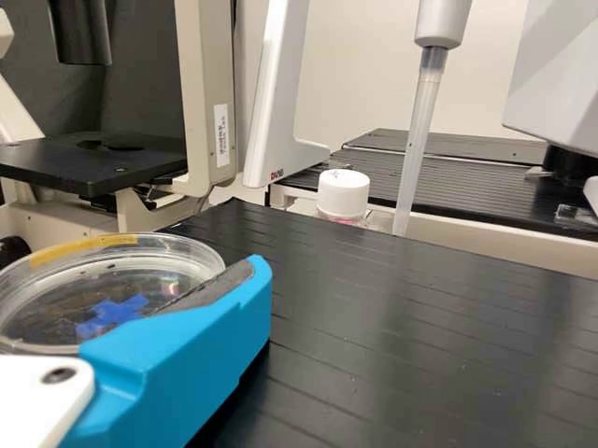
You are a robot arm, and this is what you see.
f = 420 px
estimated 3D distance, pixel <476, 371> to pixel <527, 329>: 0.045 meters.
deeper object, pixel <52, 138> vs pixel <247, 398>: Pixel <52, 138>.
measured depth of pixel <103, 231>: 0.338 meters.
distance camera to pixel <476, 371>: 0.169 meters.
